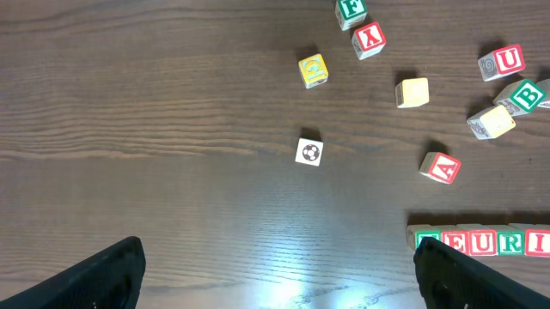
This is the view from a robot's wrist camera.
Operator: What's the z-distance of pixel (458,81) from the camera? (in millimeters) Answer in a sentence.
Robot: The distance from the camera to pixel (458,81) comes out to 359 mm.
Operator: How far does the camera sit from pixel (213,154)? (in millimeters) Tell me briefly.
Robot: The picture puts pixel (213,154) at a depth of 398 mm.
Operator: Pixel (342,162): less than 200 mm from camera? True or false?
Robot: false
Operator: Please report the distance between the lens and pixel (186,103). (in millimeters) Answer in a sentence.
Robot: Relative to the camera, pixel (186,103) sits at a depth of 403 mm.
Operator: Quick one: depth of pixel (400,232)? (in millimeters) Tell me briefly.
Robot: From the lens, pixel (400,232) is about 369 mm away.
Operator: Kindly provide the distance between pixel (458,81) and pixel (400,232). (in millimeters) Tell me briefly.
Robot: The distance separating pixel (458,81) and pixel (400,232) is roughly 212 mm.
